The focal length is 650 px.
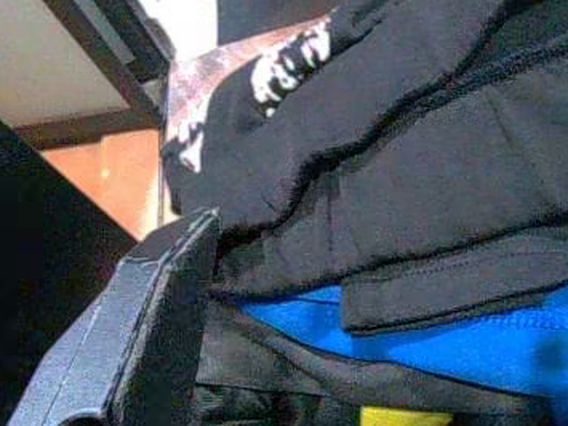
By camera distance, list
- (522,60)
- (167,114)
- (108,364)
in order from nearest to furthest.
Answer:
(108,364), (522,60), (167,114)

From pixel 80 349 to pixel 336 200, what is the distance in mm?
151

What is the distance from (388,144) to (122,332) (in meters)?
0.152

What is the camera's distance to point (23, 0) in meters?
0.863

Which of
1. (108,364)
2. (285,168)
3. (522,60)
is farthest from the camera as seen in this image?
(285,168)

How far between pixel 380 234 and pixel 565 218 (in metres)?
0.057

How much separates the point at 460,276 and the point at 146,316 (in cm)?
13.3

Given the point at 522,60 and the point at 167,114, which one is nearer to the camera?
the point at 522,60

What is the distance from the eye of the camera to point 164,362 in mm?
85

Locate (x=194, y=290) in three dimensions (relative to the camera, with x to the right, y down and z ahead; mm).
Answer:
(-13, 11, 100)

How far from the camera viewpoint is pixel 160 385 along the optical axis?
0.277 feet

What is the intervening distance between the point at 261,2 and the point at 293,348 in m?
0.948

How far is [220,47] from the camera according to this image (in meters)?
1.063

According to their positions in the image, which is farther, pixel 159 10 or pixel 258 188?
pixel 159 10

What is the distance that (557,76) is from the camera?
0.626ft

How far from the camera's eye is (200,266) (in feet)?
0.339

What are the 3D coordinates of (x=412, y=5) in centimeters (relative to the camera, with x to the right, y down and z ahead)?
(4.6, -7.4, 22.7)

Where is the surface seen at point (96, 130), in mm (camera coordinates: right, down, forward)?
(-299, -133, 1060)

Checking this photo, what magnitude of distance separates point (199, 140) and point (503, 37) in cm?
13.4

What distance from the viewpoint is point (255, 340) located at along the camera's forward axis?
9.29 inches

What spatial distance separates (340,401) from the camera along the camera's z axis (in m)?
0.233

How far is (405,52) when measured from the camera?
0.719 feet

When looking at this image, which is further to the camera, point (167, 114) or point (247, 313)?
point (167, 114)
